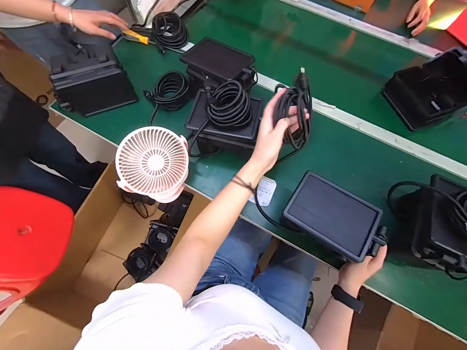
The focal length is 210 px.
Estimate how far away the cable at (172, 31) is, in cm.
72.4
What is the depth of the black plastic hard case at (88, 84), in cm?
60.1
